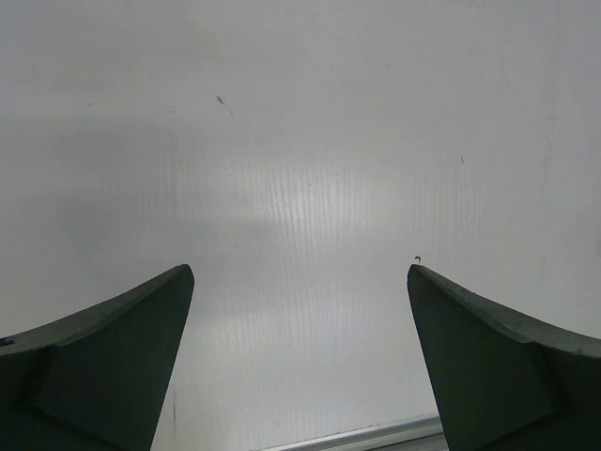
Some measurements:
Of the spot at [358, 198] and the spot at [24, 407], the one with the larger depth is the spot at [358, 198].
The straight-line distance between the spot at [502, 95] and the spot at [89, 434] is 0.368 metres.
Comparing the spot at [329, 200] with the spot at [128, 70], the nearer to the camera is the spot at [128, 70].
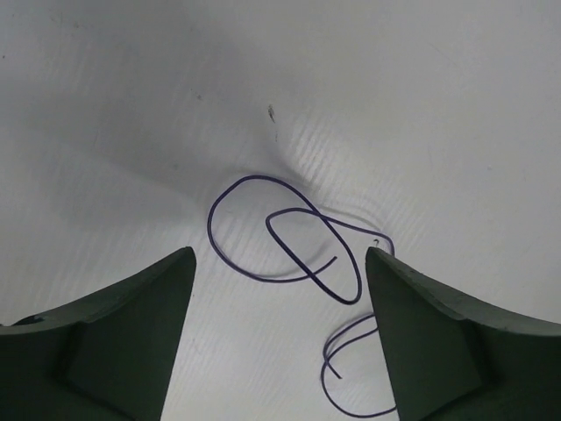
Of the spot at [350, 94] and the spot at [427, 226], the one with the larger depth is the spot at [427, 226].
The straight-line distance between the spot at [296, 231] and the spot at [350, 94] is 0.075 metres.
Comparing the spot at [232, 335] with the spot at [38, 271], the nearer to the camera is the spot at [38, 271].
